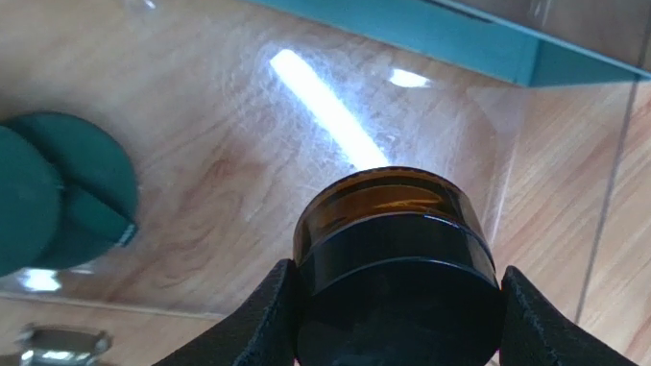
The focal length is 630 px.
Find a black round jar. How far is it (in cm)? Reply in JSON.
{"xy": [397, 346], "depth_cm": 12.9}
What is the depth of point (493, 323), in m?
0.130
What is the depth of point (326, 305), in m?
0.122
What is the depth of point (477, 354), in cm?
13.3
